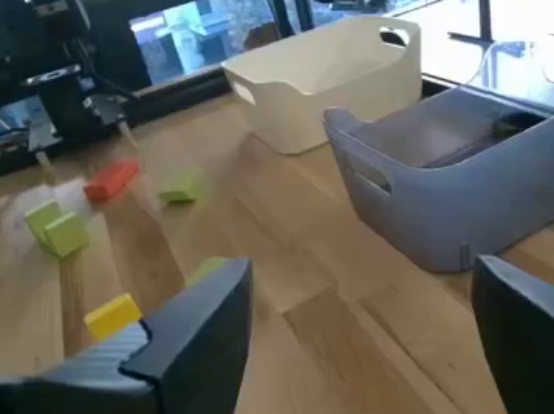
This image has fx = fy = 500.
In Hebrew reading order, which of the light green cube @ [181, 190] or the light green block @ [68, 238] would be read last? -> the light green block
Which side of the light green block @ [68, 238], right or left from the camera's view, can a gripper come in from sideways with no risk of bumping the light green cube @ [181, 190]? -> left
